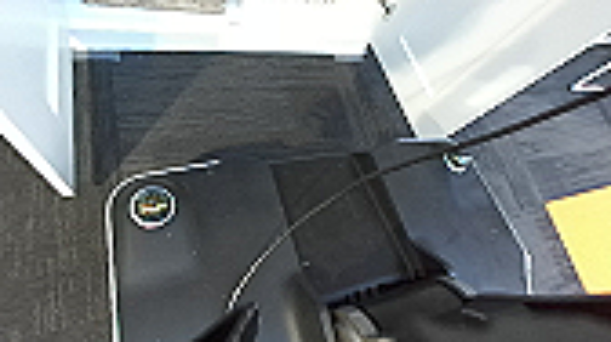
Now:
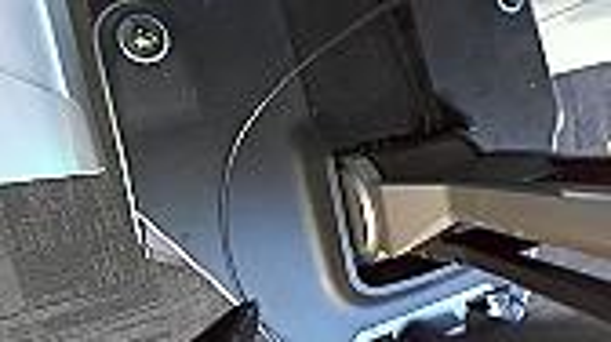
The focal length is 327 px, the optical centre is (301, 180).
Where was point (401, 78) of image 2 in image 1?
[380, 229]
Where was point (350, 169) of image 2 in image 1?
[346, 322]
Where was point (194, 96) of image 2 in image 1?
[194, 256]
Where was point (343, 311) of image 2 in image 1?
out of view
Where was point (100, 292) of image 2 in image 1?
out of view
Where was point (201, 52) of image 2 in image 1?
[203, 216]
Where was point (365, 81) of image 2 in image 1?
[348, 234]
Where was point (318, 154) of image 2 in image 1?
[313, 310]
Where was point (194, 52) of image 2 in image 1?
[197, 216]
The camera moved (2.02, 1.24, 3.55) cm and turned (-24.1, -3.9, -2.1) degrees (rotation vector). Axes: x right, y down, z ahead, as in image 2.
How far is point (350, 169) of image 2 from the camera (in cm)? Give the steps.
Match in image 1: (346, 322)
Lens distortion: small
With the camera's turn undone = (346, 322) rotated by (24.1, 3.9, 2.1) degrees = (362, 179)
Shift in x = 362 - 350 = 12 px
Pixels from centre = 362 - 301 = 61 px
Depth = (focal length * move right - pixels from centre * move ahead) / shift = (327 * 2.02 - 61 * 3.55) / 12 = (660.54 - 216.55) / 12 = 443.99 / 12 = 37.0 cm
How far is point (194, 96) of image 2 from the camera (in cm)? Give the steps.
Match in image 1: (194, 256)
Lens distortion: small
With the camera's turn undone = (194, 256) rotated by (24.1, 3.9, 2.1) degrees = (219, 113)
Shift in x = 219 - 194 = 25 px
Pixels from centre = 219 - 301 = -82 px
Depth = (focal length * move right - pixels from centre * move ahead) / shift = (327 * 2.02 - (-82) * 3.55) / 25 = (660.54 - (-291.1)) / 25 = 951.64 / 25 = 38.1 cm
